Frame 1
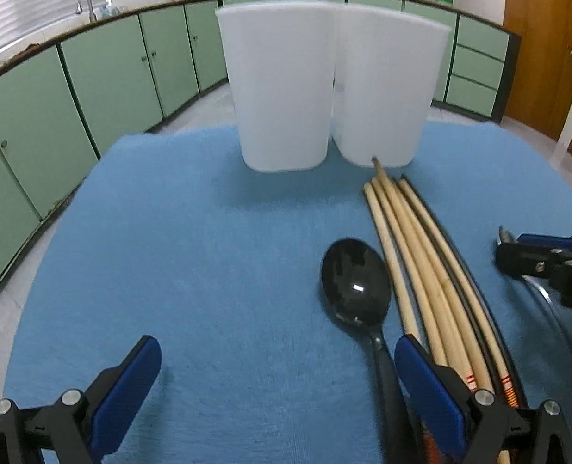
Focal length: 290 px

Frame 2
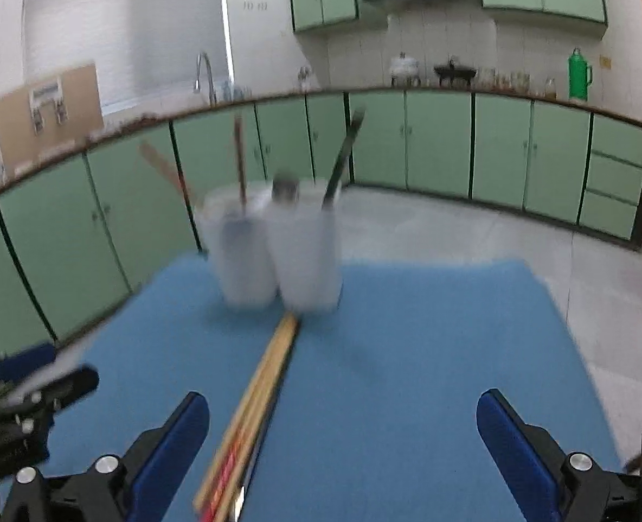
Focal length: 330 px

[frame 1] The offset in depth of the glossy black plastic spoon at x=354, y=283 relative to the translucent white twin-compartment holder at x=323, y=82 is -2.3 cm.
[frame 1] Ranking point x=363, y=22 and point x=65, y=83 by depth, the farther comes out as point x=65, y=83.
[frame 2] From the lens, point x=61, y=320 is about 111.4 cm away.
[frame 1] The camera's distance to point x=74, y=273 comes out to 15.0 cm.
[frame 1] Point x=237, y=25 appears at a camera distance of 13.1 cm.
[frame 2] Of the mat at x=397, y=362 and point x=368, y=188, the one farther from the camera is point x=368, y=188.
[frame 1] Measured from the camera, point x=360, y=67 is 14.4 cm away.
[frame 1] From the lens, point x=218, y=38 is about 174.2 cm away.
